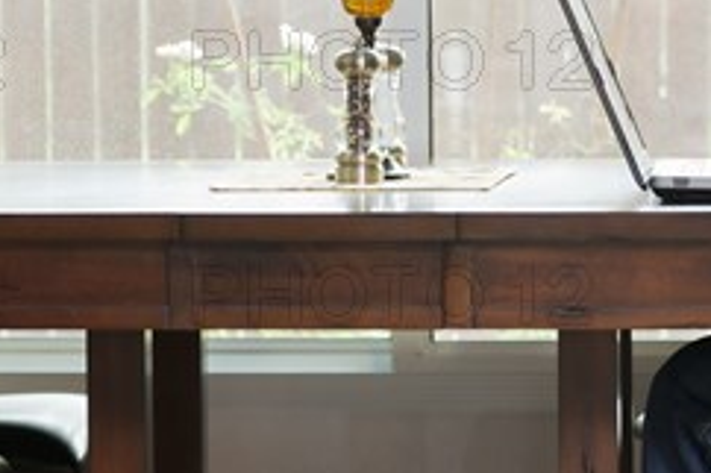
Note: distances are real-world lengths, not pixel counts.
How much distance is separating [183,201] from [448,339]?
62.8 inches

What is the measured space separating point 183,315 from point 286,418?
6.02ft

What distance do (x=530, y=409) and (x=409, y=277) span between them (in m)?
1.81

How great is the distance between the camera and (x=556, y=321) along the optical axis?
4.10m

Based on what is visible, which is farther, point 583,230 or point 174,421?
point 174,421

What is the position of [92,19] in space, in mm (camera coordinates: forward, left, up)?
(6015, 379, 313)

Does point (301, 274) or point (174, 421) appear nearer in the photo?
point (301, 274)

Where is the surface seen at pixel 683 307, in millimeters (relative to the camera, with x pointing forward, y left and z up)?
(4101, -322, -70)

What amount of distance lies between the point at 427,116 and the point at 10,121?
610 millimetres

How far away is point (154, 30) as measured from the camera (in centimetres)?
601

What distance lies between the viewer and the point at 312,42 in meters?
5.97

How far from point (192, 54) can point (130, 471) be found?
1701mm

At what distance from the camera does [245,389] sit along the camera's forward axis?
19.6ft

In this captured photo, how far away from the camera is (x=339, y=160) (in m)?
4.88

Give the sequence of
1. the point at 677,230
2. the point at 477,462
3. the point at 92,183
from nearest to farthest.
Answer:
the point at 677,230, the point at 92,183, the point at 477,462

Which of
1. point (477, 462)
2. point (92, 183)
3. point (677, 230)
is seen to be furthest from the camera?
point (477, 462)

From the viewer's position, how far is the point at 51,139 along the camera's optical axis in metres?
6.05

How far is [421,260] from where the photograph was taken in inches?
162

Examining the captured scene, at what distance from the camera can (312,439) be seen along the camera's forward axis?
19.5 feet

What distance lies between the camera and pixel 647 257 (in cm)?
410

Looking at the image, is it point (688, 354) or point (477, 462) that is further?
point (477, 462)

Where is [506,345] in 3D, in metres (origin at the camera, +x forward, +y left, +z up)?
(5.93, -0.22, -0.15)

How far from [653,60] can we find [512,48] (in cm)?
20
